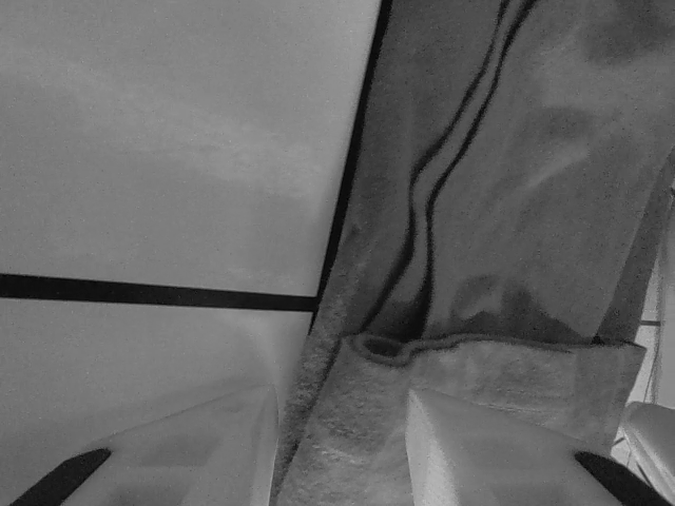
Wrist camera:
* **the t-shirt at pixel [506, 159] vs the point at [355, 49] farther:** The t-shirt at pixel [506, 159].
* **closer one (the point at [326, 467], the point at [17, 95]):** The point at [17, 95].
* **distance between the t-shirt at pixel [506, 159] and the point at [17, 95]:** 129 millimeters.
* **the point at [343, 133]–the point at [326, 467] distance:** 84 millimeters.
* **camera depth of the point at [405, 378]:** 107 millimeters.
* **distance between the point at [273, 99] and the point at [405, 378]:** 74 millimeters.
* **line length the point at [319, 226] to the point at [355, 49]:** 43 millimeters.
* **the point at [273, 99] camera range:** 88 millimeters.
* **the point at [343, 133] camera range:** 101 millimeters.
